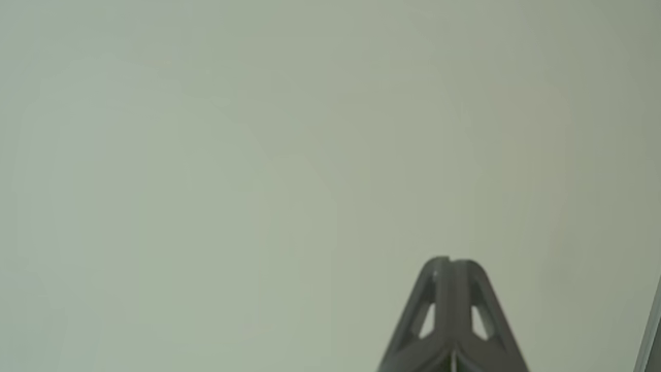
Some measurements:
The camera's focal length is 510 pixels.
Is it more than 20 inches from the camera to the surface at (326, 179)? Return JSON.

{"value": true}

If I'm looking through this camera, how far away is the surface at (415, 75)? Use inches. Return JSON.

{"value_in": 25}

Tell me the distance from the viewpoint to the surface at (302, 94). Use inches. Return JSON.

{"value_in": 26}

